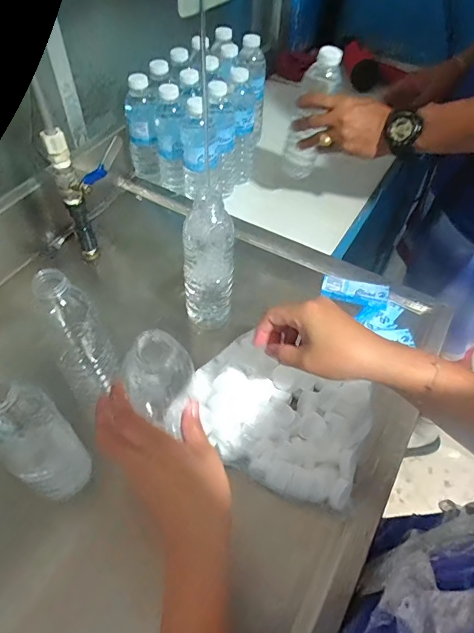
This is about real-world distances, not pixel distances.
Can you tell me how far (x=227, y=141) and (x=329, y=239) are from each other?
289 millimetres

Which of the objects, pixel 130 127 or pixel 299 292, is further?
pixel 130 127

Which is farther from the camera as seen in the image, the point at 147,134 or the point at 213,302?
the point at 147,134

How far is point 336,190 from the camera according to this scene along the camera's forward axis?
89.6cm

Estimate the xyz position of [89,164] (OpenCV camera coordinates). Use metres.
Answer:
(-0.288, -0.296, 0.833)

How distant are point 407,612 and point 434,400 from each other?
7.16 inches

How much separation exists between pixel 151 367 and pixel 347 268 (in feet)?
1.448

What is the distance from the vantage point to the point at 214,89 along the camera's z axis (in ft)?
2.267

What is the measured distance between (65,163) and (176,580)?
49.2 cm

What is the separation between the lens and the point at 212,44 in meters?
0.814

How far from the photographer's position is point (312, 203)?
0.866m

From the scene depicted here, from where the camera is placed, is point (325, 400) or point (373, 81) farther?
point (373, 81)

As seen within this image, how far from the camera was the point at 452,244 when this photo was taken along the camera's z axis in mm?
817

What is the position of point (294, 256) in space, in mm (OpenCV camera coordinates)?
(92, -96, 690)

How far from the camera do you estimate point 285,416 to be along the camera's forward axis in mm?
503

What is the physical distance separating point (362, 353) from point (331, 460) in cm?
16.5

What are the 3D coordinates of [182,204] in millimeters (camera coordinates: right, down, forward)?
(-98, -201, 764)

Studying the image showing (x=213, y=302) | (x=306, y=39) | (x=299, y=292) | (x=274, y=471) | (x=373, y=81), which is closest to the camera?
(x=274, y=471)

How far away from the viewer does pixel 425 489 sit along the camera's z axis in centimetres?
135.7

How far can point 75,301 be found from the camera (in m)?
0.408

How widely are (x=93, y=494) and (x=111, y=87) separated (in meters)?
0.639

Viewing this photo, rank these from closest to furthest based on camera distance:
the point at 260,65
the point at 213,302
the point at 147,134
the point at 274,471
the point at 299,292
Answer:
the point at 274,471 → the point at 213,302 → the point at 299,292 → the point at 147,134 → the point at 260,65

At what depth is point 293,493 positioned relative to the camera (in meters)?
0.462
